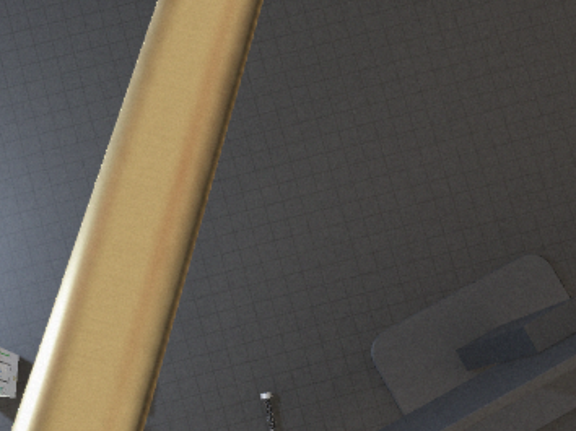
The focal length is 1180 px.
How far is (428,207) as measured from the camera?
1303mm

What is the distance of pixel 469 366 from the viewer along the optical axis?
1.244m

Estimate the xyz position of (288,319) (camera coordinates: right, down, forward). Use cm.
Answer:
(0.1, 11.2, 126.9)

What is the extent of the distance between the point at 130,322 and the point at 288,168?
0.847 m

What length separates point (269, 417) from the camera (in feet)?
4.066

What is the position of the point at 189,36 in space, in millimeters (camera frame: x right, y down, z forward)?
(-45, -81, 541)

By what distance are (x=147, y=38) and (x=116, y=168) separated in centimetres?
8.1

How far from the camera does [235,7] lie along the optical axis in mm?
560

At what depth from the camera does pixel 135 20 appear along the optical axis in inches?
51.96

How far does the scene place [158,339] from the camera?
1.542ft

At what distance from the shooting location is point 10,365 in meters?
1.192

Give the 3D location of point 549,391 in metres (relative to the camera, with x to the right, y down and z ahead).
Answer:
(0.276, 0.186, 1.264)

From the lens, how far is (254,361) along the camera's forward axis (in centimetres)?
125.8

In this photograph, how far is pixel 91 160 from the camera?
1.287 m
